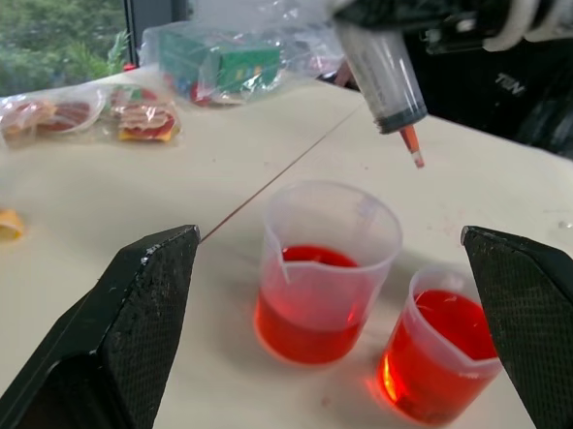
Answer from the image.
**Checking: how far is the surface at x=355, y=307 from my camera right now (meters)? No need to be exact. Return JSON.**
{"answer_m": 0.25}

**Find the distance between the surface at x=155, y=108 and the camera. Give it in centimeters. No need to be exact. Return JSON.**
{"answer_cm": 50}

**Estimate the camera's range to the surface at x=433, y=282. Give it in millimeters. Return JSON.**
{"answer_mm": 263}

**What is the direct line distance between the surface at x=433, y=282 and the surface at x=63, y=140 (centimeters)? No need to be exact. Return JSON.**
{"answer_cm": 45}

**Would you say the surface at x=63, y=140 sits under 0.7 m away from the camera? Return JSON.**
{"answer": true}

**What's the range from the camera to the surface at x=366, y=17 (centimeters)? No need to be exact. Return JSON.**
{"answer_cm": 22}

